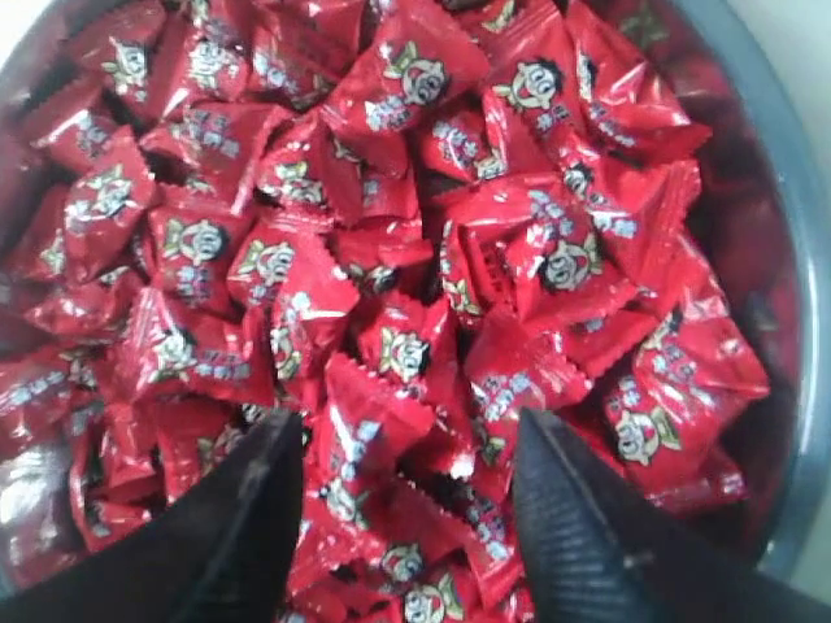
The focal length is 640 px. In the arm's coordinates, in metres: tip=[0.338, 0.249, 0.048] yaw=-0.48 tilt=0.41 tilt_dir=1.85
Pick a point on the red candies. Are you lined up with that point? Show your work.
Red candies: pixel (388, 260)
Where the gripper would land: (443, 417)
Offset right in the picture ≈ -0.019 m
Offset up in the picture ≈ 0.035 m
Picture right, in the arm's axes = (cos(yaw), sin(yaw)) = (cos(-0.48), sin(-0.48)) = (0.887, -0.462)
Picture up, in the arm's axes = (-sin(yaw), cos(yaw)) = (0.462, 0.887)
Move = offset right × picture right + offset up × picture up = -0.019 × (0.887, -0.462) + 0.035 × (0.462, 0.887) = (-0.001, 0.040) m
Goal = tip + move = (0.338, 0.249) + (-0.001, 0.040) = (0.337, 0.289) m
Length of the move = √((-0.001)² + 0.040²) = 0.040 m
Lined up (within 0.02 m)? 0.040 ≥ 0.02, so no
